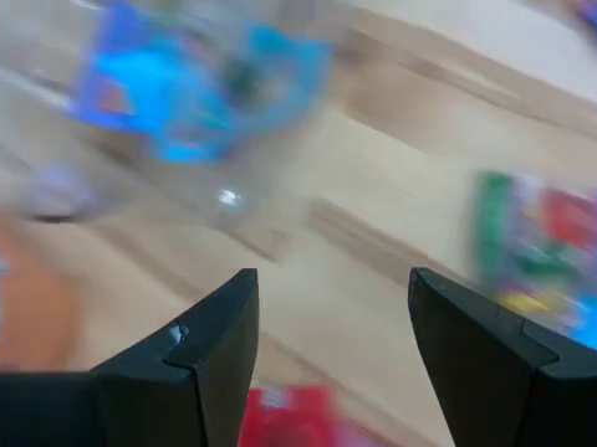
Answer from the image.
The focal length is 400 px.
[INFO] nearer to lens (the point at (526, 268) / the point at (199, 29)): the point at (526, 268)
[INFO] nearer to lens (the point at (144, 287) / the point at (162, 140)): the point at (162, 140)
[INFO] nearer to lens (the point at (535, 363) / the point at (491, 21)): the point at (535, 363)
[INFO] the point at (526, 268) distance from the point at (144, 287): 200 millimeters
